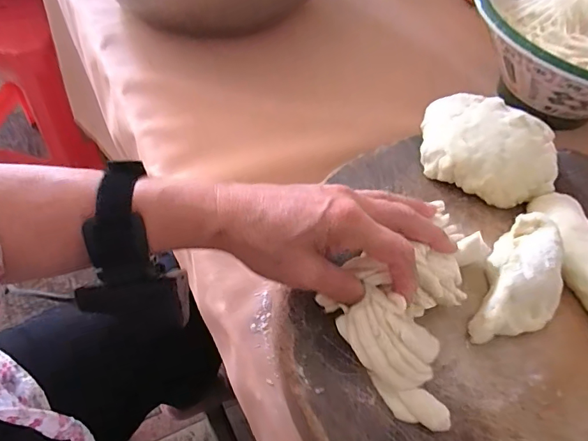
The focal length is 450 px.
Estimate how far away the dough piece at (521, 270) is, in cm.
30.0
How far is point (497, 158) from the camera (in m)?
0.348
